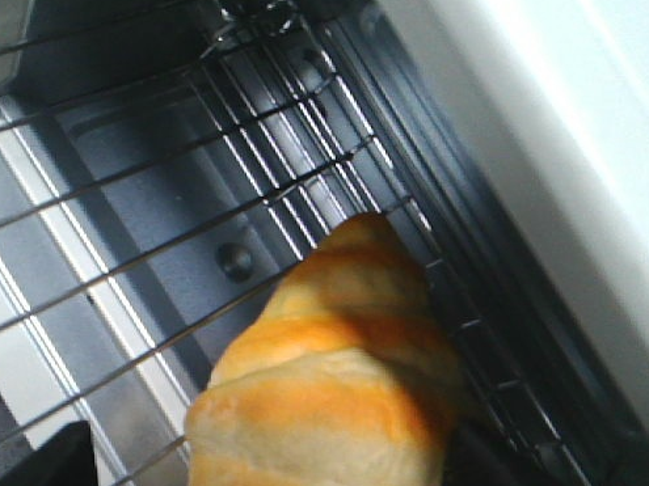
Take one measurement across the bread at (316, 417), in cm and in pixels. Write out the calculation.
Actual span: about 6.1 cm
Edge pixels: (188, 417), (459, 417)
Span in pixels = 459 - 188 = 271 px
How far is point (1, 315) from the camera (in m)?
0.186
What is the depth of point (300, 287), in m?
0.145
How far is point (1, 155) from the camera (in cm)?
19.6
